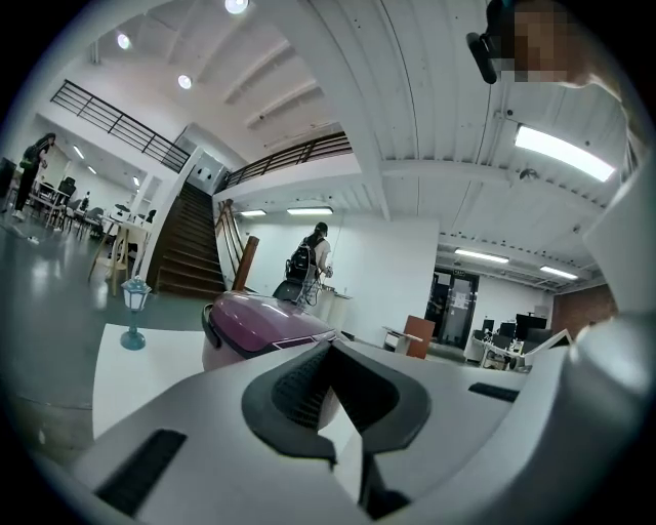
**What's the camera depth reading for point [281, 135]?**
Its depth is about 5.37 m.

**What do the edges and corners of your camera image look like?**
The corners are dark, and the wide-angle lens makes the scene look curved.

**distance from camera to point [274, 260]?**
Point [274, 260] sits about 4.06 m away.

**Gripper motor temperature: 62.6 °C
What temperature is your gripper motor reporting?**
The gripper motor is reporting 62.6 °C.

**Does point [456, 297] or the spot located at [256, 322] sit farther from the camera?**
My answer is point [456, 297].

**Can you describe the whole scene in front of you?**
You are in a large, white-walled indoor space with a staircase, black railings on an upper level and lights on the ceiling. A shiny purple object and a small blue lantern-shaped object are near your gripper. People are visible around the room, along with desks and chairs in the background.

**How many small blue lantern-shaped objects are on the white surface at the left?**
There is one blue lantern-shaped object there.

